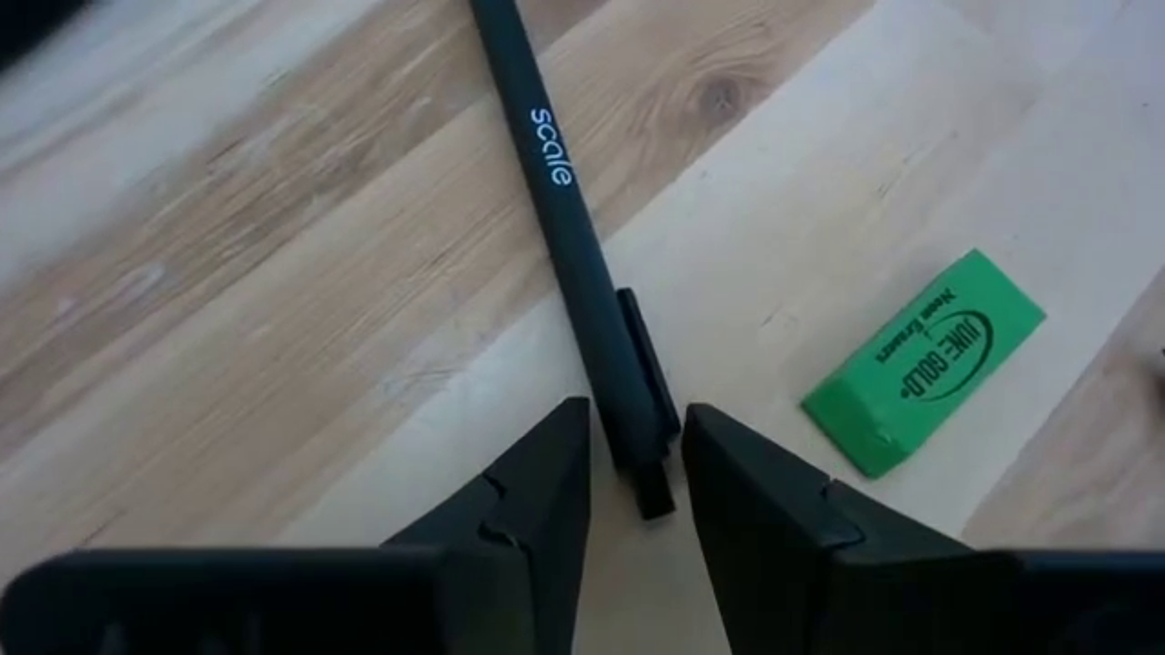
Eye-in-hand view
In the real world, how wide is the green eraser at (925, 361)? No need to be exact. 2 cm
Kindly provide the distance between the green eraser at (925, 361) and the black pen at (567, 237). No need to be exact. 7 cm
What's the distance from my viewpoint to the green eraser at (925, 361)? No need to be exact. 11 cm
